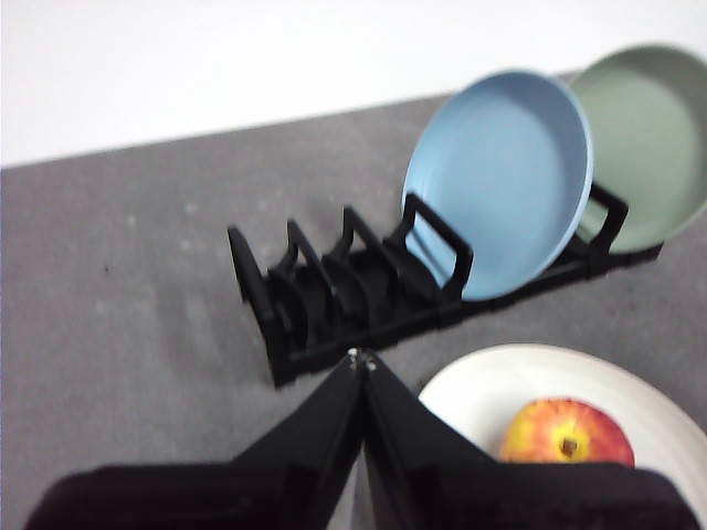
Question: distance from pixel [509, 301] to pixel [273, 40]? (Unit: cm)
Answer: 49.4 cm

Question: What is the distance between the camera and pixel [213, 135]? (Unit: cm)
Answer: 73.6 cm

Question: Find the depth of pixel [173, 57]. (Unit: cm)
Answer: 66.2 cm

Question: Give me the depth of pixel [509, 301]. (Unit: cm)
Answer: 45.5 cm

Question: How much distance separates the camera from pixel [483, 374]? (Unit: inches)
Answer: 14.8 in

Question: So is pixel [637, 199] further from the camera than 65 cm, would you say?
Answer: No

